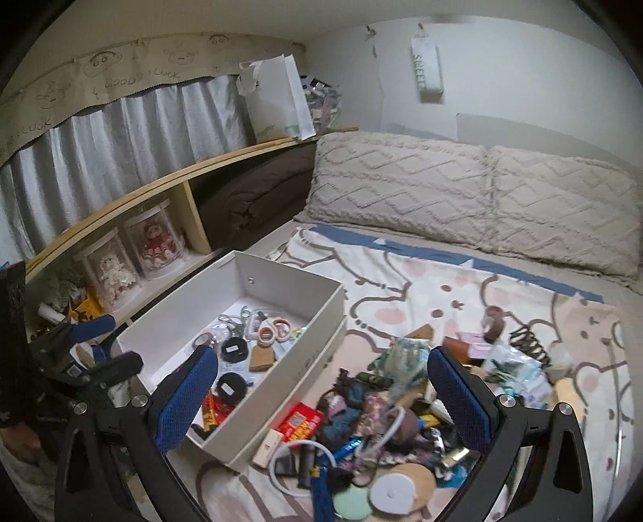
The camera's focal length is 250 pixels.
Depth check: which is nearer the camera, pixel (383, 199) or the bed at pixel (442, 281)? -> The bed at pixel (442, 281).
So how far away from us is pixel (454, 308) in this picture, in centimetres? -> 39.6cm.
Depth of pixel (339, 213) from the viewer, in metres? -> 0.830m.
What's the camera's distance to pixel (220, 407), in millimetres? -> 286mm.
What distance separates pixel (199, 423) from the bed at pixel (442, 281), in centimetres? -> 48.7cm.
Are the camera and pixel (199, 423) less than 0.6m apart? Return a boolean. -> True
